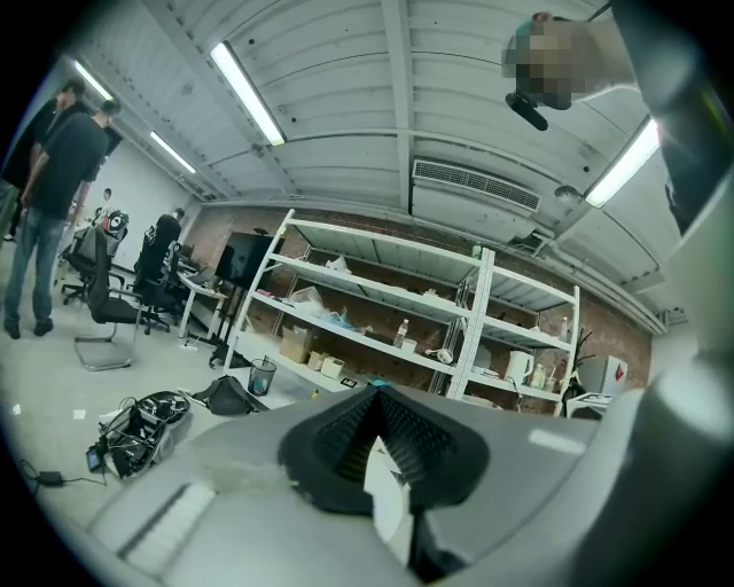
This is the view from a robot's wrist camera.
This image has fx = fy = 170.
Q: Give the pixel coordinates of a brick-red wall.
A: (392,274)
Q: Depth estimate for point (427,208), please.
A: 5.5 feet.
